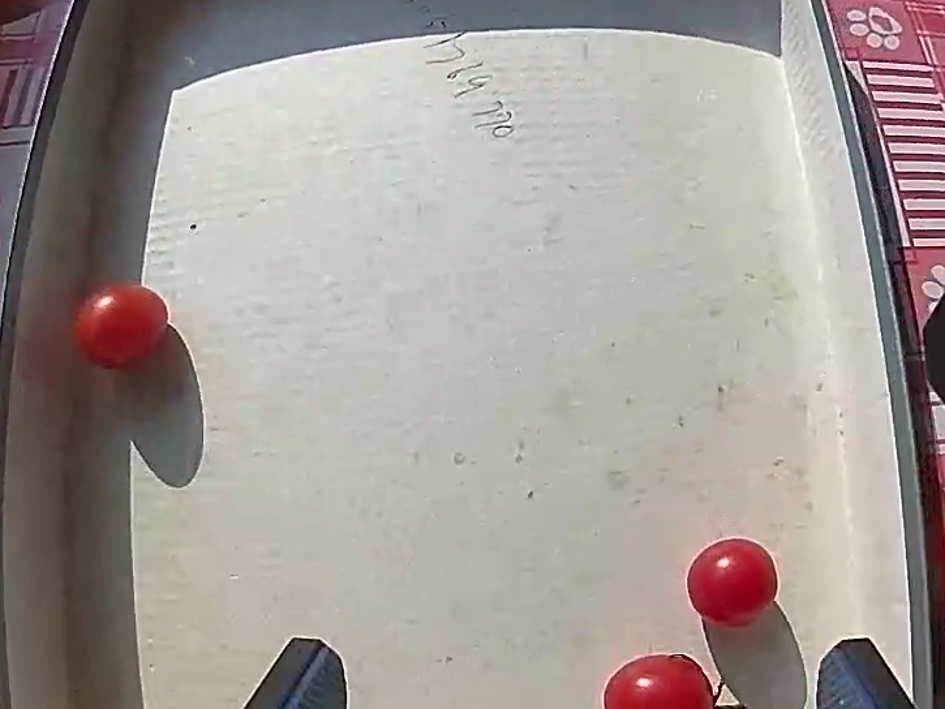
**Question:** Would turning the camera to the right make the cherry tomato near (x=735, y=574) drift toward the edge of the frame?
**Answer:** No.

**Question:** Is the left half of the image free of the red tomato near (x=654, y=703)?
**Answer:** Yes.

